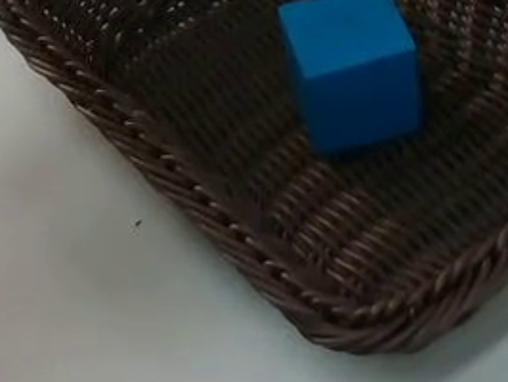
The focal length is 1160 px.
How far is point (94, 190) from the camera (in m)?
0.539
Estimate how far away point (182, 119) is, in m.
0.547
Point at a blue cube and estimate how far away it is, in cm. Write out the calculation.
Position in the image: (352, 46)
Endpoints: (294, 81), (415, 51)
Apparent size = √((415 − 294)² + (81 − 51)²) = 125 px
Actual size ≈ 5.2 cm
Distance = focal length × actual size ÷ apparent size = 1160 × 5.2 ÷ 125 = 48.3 cm
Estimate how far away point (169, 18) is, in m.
0.595
